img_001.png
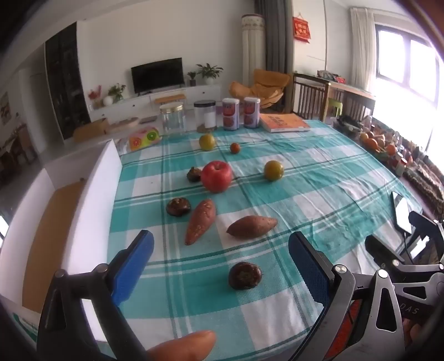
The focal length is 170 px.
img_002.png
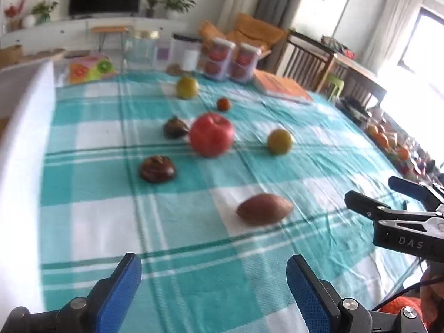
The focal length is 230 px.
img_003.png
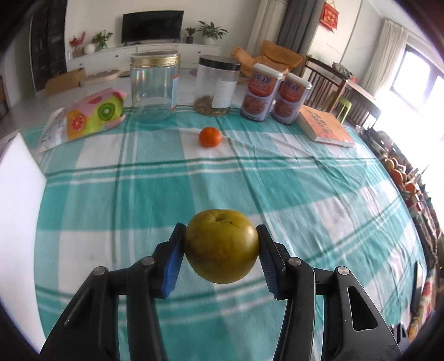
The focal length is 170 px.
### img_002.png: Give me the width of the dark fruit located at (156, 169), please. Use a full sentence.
From the image, the width of the dark fruit located at (156, 169) is estimated at 47 mm.

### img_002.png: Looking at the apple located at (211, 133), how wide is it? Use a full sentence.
A gripper closing on the apple located at (211, 133) needs an opening of about 65 mm.

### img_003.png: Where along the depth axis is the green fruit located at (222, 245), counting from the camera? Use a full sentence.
The distance between the lens and the green fruit located at (222, 245) is 88 mm.

